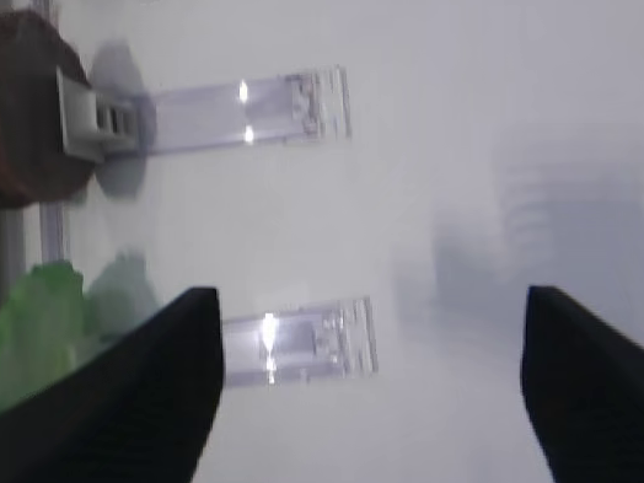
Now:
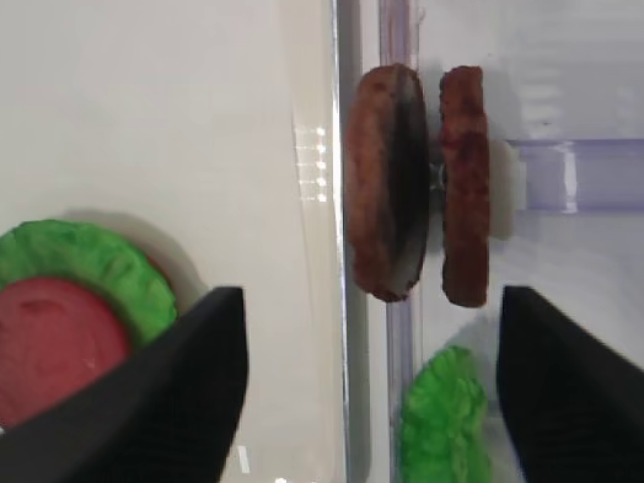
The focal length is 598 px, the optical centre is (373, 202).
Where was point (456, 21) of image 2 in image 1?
[86, 9]
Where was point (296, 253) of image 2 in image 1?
out of view
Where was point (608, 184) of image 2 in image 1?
[212, 123]
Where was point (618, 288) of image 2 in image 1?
[228, 207]
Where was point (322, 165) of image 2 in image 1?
out of view
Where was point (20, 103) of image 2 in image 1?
out of view
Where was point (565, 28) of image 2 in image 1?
[168, 8]
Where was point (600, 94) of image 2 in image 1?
[198, 54]
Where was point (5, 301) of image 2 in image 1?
out of view
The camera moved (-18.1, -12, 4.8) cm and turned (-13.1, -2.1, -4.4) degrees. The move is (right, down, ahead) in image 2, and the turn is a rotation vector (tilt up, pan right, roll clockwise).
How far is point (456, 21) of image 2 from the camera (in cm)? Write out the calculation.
Match in image 1: (86, 9)
Lens distortion: small
With the camera's turn undone = (86, 9) rotated by (13.1, 2.1, 4.4) degrees = (104, -176)
Disparity in x = 104 - 456 = -352 px
Pixels from centre = 104 - 373 = -269 px
Depth = (focal length · move right - pixels from centre · move ahead) / disparity = (598 · (-18.1) - (-269) · 4.8) / (-352) = (-10823.8 - (-1291.2)) / (-352) = -9532.6 / (-352) = 27.1 cm
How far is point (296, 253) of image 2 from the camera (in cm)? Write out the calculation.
Match in image 1: out of view, so can't triangulate
Depth ≈ 29.8 cm
